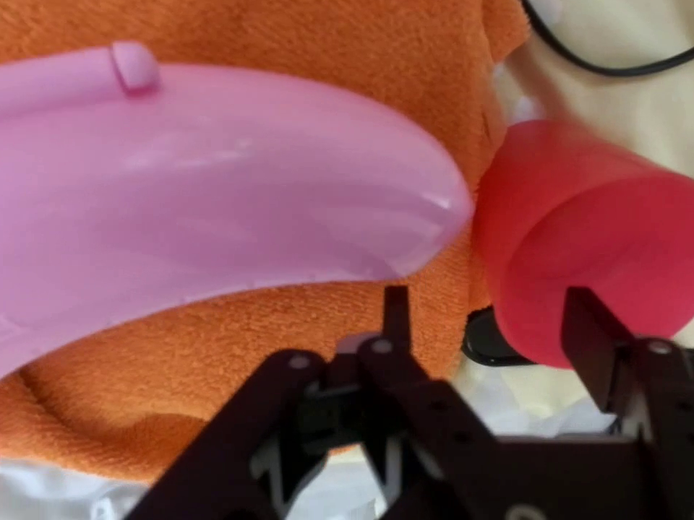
If you stretched a string from pixel x=408, y=115 straight to pixel x=546, y=362, how long would it be?
Answer: About 3.8 in apart.
Using depth, how far is pixel x=290, y=266 from pixel x=358, y=339?
Answer: My estimate is 1.2 in.
depth check: pixel x=549, y=31 beyond pixel x=290, y=266? (Y/N)
Answer: Y
Camera-to-pixel x=546, y=362 range?
Answer: The depth is 7.1 in.
